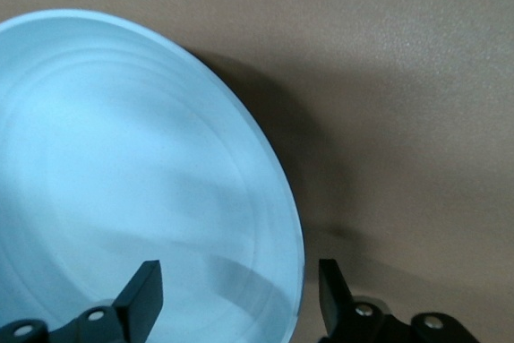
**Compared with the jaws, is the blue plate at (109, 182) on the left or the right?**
Measured against the claw, the blue plate at (109, 182) lies left.

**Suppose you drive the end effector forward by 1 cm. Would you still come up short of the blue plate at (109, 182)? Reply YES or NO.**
YES

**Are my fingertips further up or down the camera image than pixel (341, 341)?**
The fingertips are further up in the camera image.

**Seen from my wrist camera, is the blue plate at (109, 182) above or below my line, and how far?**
According to the wrist camera, the blue plate at (109, 182) sits relative to the claw's center line at 4 cm up.

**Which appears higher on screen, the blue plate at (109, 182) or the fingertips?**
The blue plate at (109, 182) is higher in the shot.

